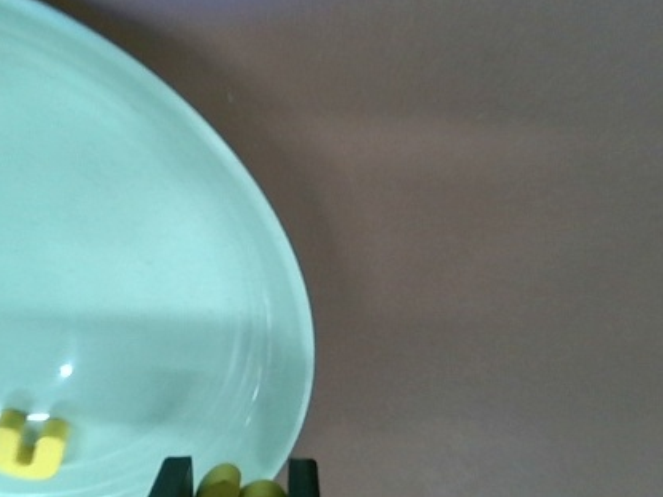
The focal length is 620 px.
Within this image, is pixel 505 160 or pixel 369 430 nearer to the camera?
pixel 505 160

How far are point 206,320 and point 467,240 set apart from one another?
0.259ft

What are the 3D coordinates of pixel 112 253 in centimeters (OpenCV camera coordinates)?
(-6.1, 0.1, 16.7)

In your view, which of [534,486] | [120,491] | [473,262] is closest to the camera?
[473,262]

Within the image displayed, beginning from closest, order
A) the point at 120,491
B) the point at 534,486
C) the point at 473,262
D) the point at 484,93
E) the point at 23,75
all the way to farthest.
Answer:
the point at 23,75, the point at 484,93, the point at 473,262, the point at 120,491, the point at 534,486

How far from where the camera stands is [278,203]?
6.62 inches

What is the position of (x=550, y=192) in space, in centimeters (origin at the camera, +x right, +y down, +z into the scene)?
(6.0, -1.5, 17.6)

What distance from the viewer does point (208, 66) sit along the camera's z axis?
14.8 centimetres

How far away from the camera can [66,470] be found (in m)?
0.203

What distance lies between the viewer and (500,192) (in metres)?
0.174

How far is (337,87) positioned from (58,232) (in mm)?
84

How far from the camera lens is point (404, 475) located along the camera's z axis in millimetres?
228

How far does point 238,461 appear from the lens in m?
0.194

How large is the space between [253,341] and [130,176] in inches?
2.32

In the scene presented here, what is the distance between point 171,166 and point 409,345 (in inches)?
3.69

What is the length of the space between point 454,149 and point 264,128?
0.050m

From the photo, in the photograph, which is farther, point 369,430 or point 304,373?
point 369,430

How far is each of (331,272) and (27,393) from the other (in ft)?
0.342

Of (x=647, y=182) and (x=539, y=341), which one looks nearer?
(x=647, y=182)

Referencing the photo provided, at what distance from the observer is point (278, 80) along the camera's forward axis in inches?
5.98

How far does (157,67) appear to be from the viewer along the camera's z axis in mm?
147

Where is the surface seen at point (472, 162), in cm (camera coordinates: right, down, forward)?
(3.7, -2.3, 16.9)

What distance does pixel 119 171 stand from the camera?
15.5 centimetres
